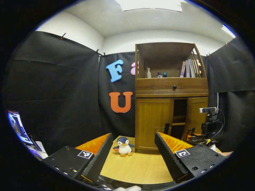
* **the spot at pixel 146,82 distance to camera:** 22.1 in
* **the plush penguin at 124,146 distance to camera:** 22.1 in
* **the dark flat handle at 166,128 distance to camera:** 18.7 in
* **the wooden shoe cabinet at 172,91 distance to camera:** 19.3 in
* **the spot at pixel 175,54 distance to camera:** 26.7 in
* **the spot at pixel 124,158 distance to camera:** 19.9 in
